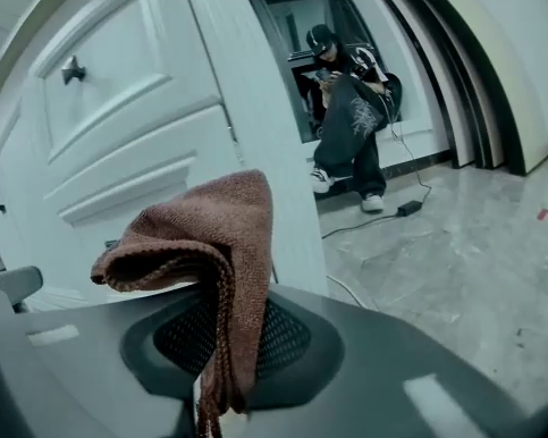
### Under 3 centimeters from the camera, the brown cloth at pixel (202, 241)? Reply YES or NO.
NO

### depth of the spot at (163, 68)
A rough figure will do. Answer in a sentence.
It's roughly 9 centimeters from the lens.

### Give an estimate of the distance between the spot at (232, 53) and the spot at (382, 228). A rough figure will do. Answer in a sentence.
That's roughly 80 centimeters.

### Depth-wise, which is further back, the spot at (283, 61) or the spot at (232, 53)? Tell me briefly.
The spot at (283, 61), by depth.

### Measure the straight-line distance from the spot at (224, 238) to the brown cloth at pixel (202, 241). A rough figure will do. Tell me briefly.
Straight line: 1 centimeter.

